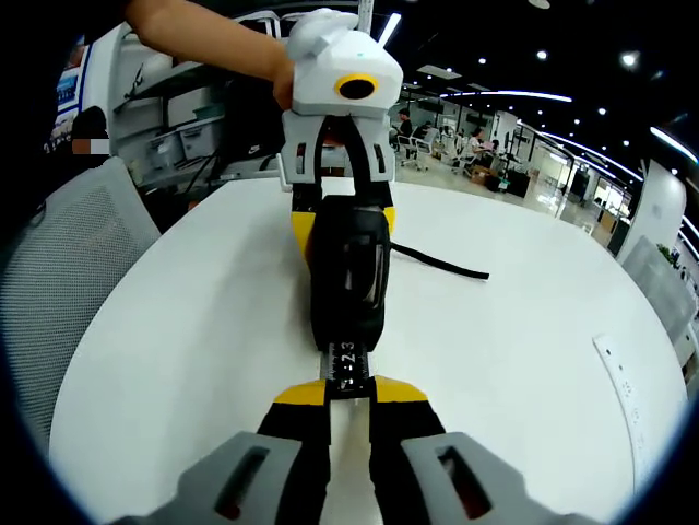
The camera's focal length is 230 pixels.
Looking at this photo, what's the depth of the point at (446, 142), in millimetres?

4425mm

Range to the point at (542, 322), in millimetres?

181mm

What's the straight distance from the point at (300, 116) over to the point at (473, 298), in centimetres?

22.1cm

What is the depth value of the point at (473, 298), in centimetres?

20.5cm

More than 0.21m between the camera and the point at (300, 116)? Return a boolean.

false

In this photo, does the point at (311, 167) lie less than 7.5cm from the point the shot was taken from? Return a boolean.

false

